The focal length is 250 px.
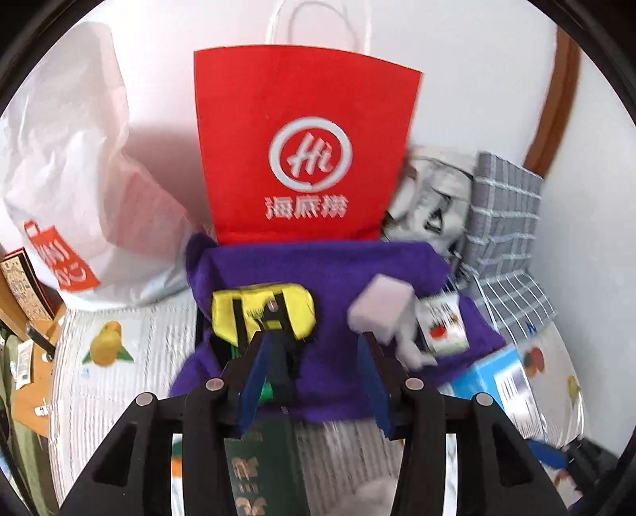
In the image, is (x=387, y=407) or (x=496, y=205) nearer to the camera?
(x=387, y=407)

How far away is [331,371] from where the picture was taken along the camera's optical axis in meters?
0.246

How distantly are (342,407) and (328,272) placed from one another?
7.19 inches

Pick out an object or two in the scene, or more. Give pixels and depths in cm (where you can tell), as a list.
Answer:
- white plastic bag (67, 167)
- red paper bag (306, 158): 23.2 cm
- purple towel (318, 270): 32.8 cm

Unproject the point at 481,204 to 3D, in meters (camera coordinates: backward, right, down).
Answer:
(-0.268, 0.230, -0.098)

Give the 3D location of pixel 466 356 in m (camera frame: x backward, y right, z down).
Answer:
(-0.248, 0.189, 0.099)

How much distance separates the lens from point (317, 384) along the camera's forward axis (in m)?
0.234

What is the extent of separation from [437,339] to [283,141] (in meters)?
0.274

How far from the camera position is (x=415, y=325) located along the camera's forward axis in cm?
27.7

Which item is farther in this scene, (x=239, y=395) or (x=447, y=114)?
(x=447, y=114)

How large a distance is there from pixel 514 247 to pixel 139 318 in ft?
2.031

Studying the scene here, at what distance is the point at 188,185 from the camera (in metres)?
0.327

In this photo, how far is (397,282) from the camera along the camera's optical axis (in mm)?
290

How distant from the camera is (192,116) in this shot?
0.835ft

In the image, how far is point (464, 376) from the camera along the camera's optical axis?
0.222 metres

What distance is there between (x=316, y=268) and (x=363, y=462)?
0.246 m

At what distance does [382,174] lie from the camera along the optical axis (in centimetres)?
26.5

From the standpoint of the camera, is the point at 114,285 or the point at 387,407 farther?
the point at 114,285
